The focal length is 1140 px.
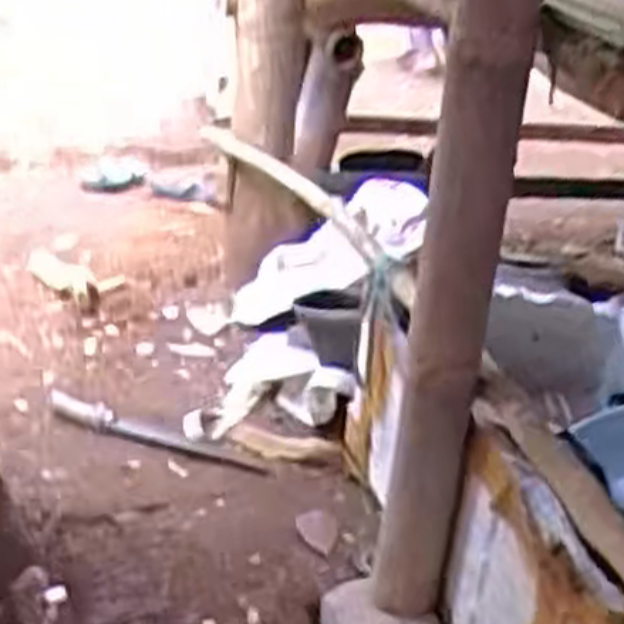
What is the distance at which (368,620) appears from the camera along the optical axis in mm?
1208

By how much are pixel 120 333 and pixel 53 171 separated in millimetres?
994

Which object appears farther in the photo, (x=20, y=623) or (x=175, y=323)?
(x=175, y=323)

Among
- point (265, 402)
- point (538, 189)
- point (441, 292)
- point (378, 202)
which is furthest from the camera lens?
point (538, 189)

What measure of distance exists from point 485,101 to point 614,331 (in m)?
0.68

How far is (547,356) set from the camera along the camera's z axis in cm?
159.0

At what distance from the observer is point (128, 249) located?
2.27 meters

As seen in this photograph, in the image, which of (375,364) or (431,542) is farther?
(375,364)

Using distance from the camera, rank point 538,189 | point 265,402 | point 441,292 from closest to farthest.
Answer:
point 441,292 < point 265,402 < point 538,189

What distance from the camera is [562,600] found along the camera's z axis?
0.94 m

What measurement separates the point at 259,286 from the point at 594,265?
103.7 centimetres

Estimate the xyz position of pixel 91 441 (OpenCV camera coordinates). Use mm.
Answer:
(-308, 181, 1602)

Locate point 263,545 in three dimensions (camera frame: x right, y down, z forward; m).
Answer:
(-0.061, 0.294, 1.430)

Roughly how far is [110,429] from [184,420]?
0.10 metres

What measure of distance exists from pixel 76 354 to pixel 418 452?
0.79 meters

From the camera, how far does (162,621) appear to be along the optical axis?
1.22 m

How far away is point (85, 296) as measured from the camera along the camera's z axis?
203.3 cm

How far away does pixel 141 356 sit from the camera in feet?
5.98

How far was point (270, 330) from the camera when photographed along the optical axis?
5.880ft

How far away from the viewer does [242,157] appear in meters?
1.90

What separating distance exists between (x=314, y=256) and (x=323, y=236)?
34 mm

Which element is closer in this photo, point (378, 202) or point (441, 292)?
point (441, 292)

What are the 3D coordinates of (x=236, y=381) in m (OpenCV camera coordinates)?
(-0.115, 0.107, 1.747)
